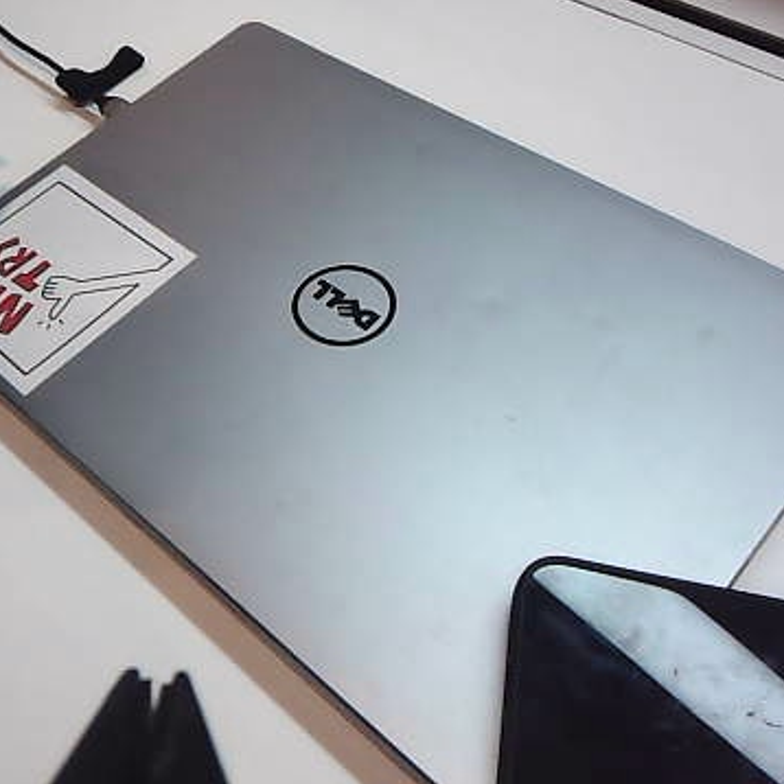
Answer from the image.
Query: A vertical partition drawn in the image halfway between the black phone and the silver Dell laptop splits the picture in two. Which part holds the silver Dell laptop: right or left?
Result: left
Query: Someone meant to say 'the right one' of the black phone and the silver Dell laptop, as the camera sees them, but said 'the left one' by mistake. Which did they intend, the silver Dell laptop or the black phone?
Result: the black phone
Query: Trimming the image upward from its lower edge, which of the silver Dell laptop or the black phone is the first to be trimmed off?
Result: the black phone
